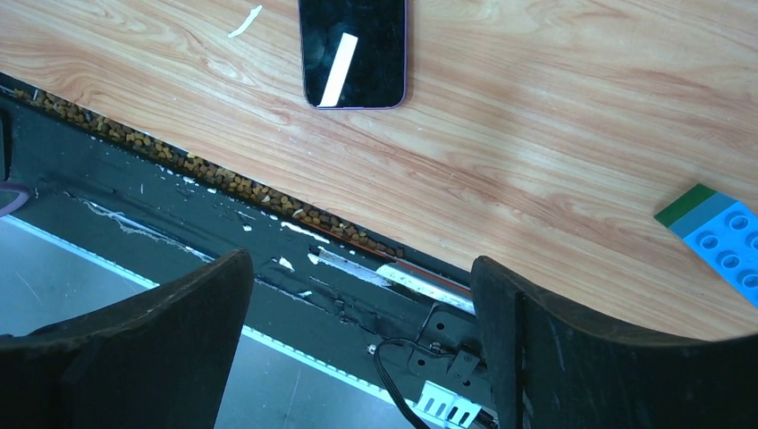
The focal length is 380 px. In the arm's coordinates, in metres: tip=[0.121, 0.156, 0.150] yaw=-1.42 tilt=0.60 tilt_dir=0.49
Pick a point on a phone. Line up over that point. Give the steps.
Phone: pixel (354, 30)
Going straight down, the gripper lands at: (410, 179)
Error right in the picture ≈ -0.037 m
Error up in the picture ≈ 0.098 m
Picture right, in the arm's axes = (cos(yaw), sin(yaw)) = (cos(-1.42), sin(-1.42)) = (0.150, -0.989)
Picture up, in the arm's axes = (-sin(yaw), cos(yaw)) = (0.989, 0.150)
Move = error right × picture right + error up × picture up = -0.037 × (0.150, -0.989) + 0.098 × (0.989, 0.150) = (0.091, 0.051) m
Target = tip + move = (0.121, 0.156) + (0.091, 0.051) = (0.212, 0.207) m
Distance to move = √(0.091² + 0.051²) = 0.104 m
Already lined up (within 0.02 m)? 0.104 ≥ 0.02, so no
